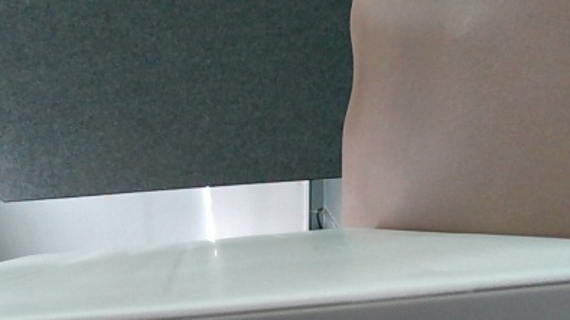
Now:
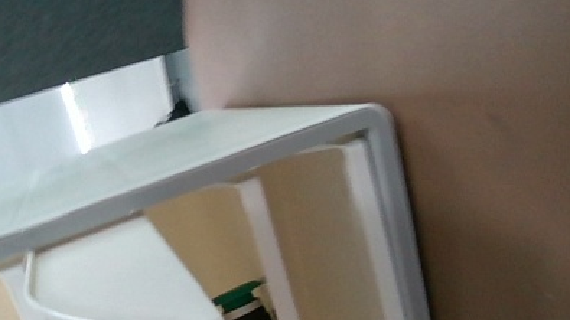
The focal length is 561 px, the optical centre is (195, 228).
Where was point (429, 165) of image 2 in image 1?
out of view
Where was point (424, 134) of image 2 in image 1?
out of view
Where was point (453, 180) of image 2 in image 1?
out of view
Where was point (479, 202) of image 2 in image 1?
out of view
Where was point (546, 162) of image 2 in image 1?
out of view
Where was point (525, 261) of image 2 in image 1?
out of view
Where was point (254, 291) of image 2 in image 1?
out of view
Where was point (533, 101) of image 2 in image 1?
out of view
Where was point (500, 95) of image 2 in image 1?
out of view
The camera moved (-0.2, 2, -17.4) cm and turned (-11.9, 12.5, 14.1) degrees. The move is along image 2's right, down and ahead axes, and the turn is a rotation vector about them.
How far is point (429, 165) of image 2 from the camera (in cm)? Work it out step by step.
Match in image 1: out of view, so can't triangulate
Estimated depth ≈ 29.9 cm
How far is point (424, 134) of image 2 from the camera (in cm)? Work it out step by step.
Match in image 1: out of view, so can't triangulate
Estimated depth ≈ 29.4 cm
